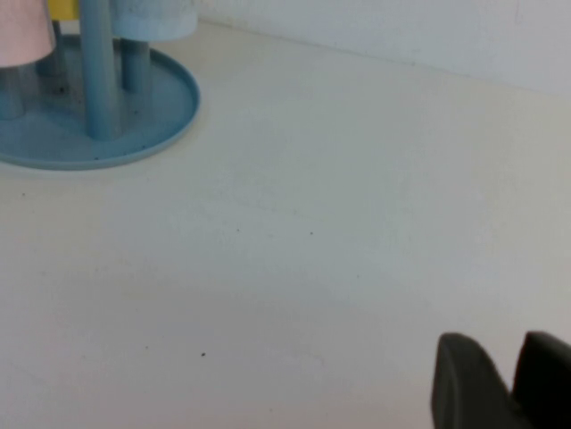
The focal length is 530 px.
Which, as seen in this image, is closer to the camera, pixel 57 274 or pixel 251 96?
pixel 57 274

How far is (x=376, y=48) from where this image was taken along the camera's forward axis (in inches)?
20.82

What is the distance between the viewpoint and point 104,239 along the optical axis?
0.29 metres

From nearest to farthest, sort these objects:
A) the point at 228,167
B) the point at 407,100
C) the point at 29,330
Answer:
the point at 29,330
the point at 228,167
the point at 407,100

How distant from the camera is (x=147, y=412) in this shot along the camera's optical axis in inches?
9.20

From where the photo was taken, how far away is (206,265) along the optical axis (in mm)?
297

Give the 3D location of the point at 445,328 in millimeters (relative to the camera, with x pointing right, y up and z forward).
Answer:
(94, -60, 301)

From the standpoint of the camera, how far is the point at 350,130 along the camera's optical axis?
1.381ft

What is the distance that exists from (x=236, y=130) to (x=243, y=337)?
173 millimetres

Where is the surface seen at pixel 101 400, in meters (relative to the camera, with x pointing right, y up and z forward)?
(-0.076, -0.078, 0.233)

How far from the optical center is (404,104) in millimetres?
470

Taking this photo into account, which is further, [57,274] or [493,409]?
[57,274]

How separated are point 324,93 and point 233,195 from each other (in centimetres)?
16.0

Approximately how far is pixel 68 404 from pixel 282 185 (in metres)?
0.19

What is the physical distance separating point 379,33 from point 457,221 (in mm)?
236

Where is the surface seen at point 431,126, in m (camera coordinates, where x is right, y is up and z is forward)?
(0.129, 0.079, 0.452)

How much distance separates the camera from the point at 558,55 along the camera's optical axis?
511 millimetres

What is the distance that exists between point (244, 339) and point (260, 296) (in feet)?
0.09

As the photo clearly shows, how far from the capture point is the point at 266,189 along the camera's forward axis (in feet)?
1.15

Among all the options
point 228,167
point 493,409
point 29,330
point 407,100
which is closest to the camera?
point 493,409

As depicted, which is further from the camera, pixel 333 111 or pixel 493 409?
pixel 333 111

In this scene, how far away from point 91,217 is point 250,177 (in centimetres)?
10.5

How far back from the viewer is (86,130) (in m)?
0.37
